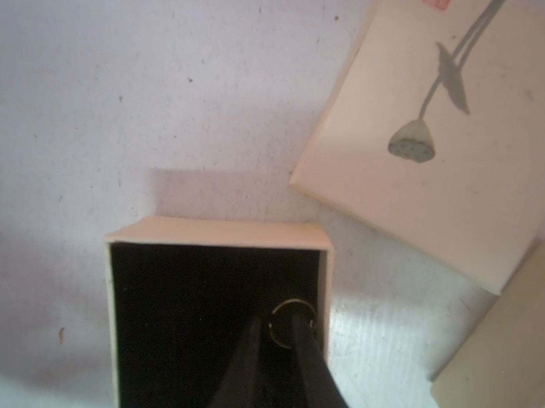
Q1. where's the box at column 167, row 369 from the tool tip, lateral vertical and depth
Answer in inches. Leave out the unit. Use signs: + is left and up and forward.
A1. 2.0, -1.2, 0.1

